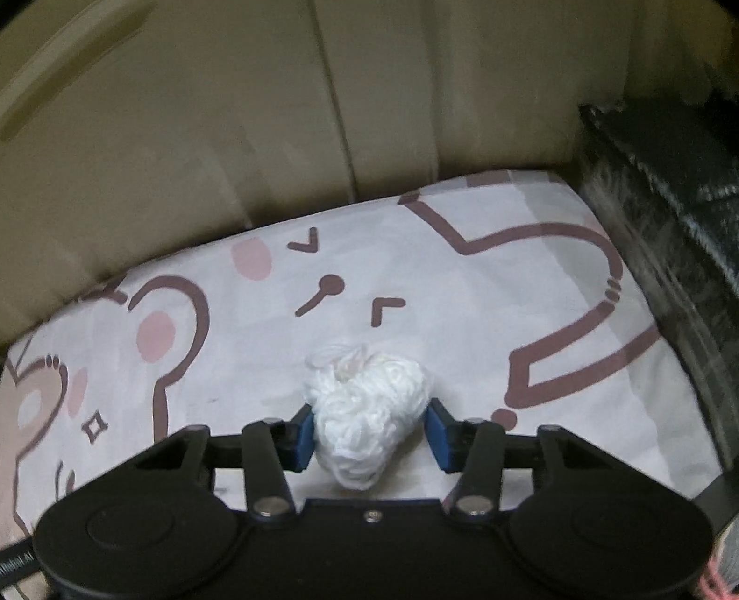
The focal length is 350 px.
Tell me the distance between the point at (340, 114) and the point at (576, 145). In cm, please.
20 cm

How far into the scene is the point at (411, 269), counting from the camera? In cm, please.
23 cm

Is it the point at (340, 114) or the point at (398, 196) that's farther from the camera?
the point at (398, 196)

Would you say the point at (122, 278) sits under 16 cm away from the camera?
no

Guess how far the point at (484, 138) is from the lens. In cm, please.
23 cm

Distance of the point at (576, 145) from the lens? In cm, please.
24 cm

